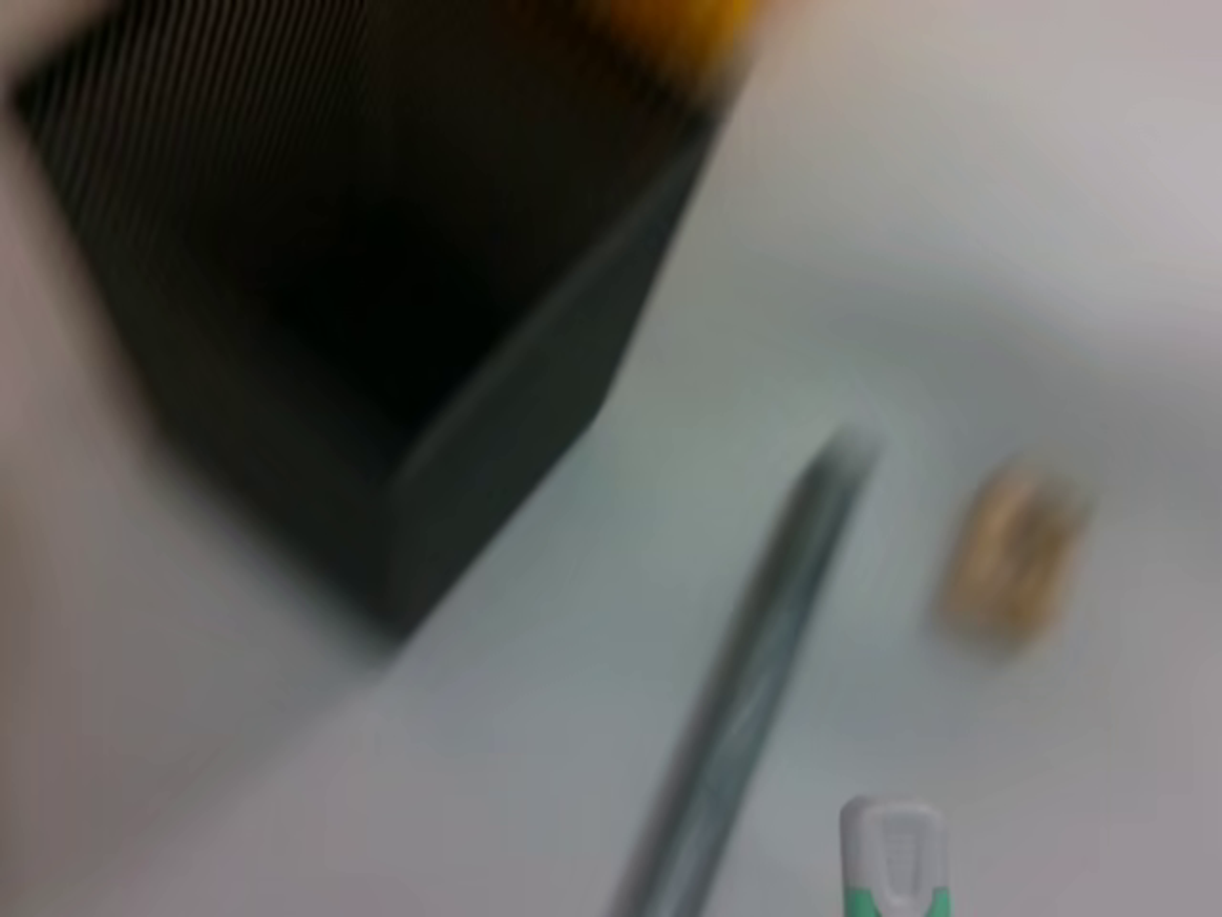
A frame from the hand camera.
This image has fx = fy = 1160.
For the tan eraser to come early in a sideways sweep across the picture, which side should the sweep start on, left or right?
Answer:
Right.
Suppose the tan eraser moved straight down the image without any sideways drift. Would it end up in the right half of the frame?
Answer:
Yes.
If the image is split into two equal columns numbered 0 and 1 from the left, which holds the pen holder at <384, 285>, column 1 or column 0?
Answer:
Column 0.
